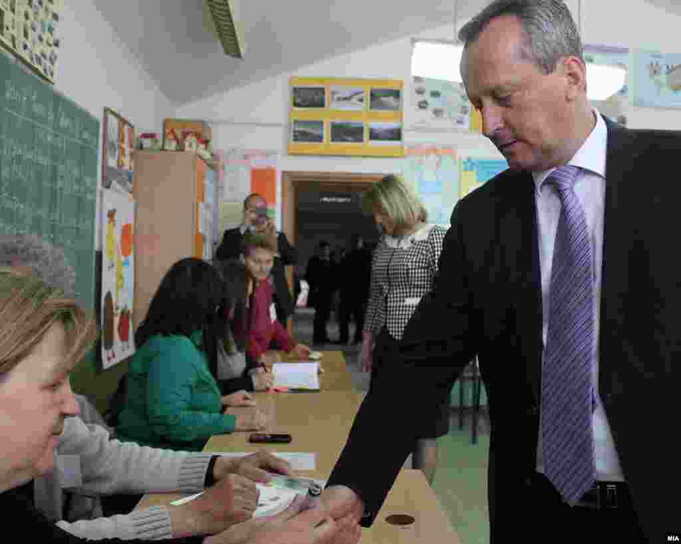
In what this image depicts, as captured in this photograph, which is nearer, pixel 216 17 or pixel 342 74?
pixel 216 17

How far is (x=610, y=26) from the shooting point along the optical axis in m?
5.66

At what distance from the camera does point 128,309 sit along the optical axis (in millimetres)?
3957

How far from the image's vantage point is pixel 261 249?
3158 millimetres

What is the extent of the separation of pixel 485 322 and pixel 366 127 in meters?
4.61

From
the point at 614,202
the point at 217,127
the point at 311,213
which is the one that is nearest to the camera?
the point at 614,202

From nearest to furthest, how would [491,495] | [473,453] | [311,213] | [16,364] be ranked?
[16,364]
[491,495]
[473,453]
[311,213]

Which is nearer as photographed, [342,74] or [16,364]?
[16,364]

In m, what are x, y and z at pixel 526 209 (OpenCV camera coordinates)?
(0.33, -0.11, 1.11)

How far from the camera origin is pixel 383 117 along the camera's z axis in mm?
5504

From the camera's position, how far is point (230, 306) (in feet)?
8.82

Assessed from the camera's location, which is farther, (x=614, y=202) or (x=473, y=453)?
(x=473, y=453)

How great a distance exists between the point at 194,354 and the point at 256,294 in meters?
1.24

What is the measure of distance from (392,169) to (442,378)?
4.47 metres

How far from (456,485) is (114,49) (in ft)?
10.5

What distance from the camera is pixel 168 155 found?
4250 mm

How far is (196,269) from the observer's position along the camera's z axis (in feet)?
7.11

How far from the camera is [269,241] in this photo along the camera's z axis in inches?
124

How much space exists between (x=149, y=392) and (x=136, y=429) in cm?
15

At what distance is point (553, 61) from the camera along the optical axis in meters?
1.03

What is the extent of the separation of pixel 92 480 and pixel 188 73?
3870mm

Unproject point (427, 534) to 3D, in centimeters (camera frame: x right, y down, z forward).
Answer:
(17, 51, 120)

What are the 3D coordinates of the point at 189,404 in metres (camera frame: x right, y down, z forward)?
(-0.50, 0.44, 2.07)
